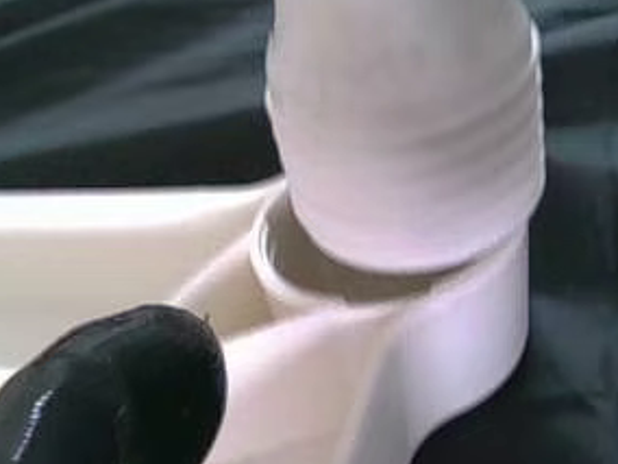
- Need to know if point (586, 399) is further from the camera than point (305, 340). Answer yes or no.
- Yes
- Need to know if point (85, 462) is further from the camera than point (405, 384). Answer yes or no.
- No
- Need to know if point (468, 286) is further from the camera than point (183, 421). Answer yes or no.
- Yes
- Checking: how far is point (381, 260) from my camera right now? Reply in plain English.
- The estimated depth of point (381, 260) from the camera is 169mm.
- For the log: distance between point (305, 340) and point (405, 384)? Reply in plain English.
- The 3D distance between point (305, 340) and point (405, 384) comes to 26mm.
